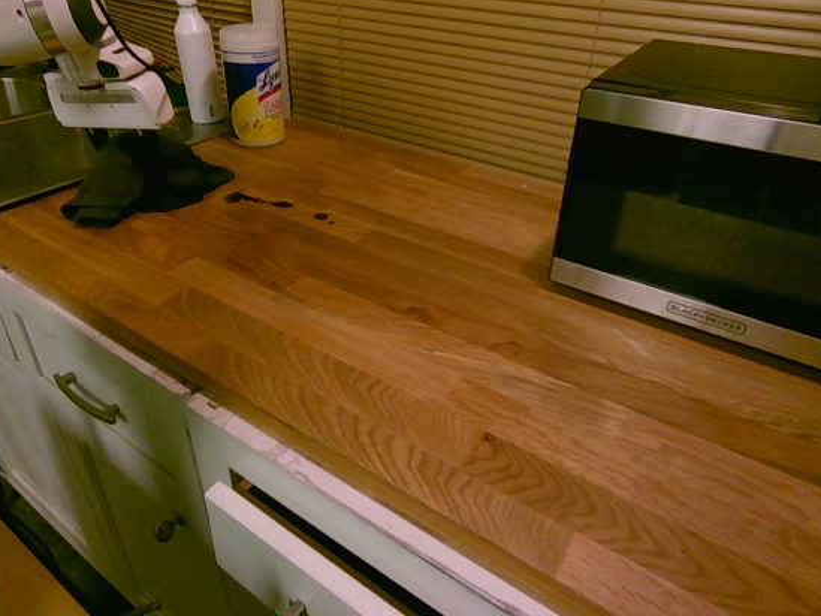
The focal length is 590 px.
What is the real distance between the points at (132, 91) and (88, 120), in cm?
11.6
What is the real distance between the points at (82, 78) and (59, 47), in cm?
10.0
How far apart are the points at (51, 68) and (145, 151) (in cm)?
17.6
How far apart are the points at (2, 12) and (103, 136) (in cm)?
26.3
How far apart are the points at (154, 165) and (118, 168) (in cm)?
8.8
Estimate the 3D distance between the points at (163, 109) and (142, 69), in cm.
5.8
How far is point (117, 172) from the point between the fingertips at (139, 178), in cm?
3.9
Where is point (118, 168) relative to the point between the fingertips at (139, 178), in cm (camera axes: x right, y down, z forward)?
-3.6, -1.8, 0.7
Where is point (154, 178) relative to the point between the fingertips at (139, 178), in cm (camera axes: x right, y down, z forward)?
3.5, 0.4, -3.0
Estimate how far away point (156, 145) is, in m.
0.888
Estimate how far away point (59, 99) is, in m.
0.873
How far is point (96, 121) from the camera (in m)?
0.870
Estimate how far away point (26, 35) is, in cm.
67.8
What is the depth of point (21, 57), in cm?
70.0
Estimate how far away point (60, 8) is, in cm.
67.2
